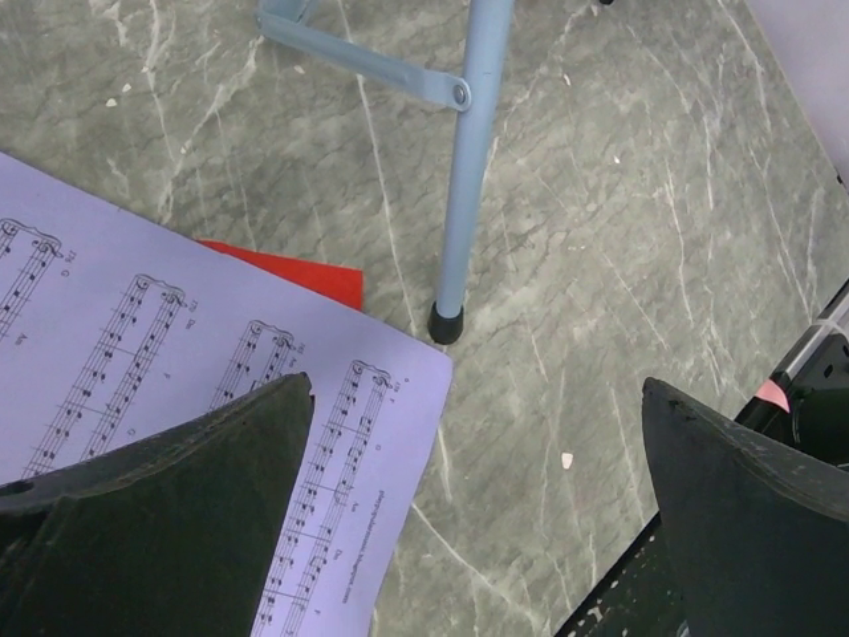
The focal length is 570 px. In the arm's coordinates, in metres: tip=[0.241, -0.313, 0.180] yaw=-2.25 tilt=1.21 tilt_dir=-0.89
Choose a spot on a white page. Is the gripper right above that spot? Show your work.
White page: at (110, 325)
Where the gripper would land: (328, 428)
Offset right in the picture ≈ -0.098 m
Offset up in the picture ≈ 0.039 m
Picture right, in the arm's axes = (cos(yaw), sin(yaw)) = (cos(-2.25), sin(-2.25)) = (-0.628, -0.778)
Picture up, in the arm's axes = (-sin(yaw), cos(yaw)) = (0.778, -0.628)
Move = offset right · picture right + offset up · picture up = -0.098 · (-0.628, -0.778) + 0.039 · (0.778, -0.628) = (0.092, 0.052) m
Target = tip + move = (0.241, -0.313) + (0.092, 0.052) = (0.333, -0.261) m
Length of the move = √(0.092² + 0.052²) = 0.106 m
Lined up (within 0.02 m)? 0.106 ≥ 0.02, so no
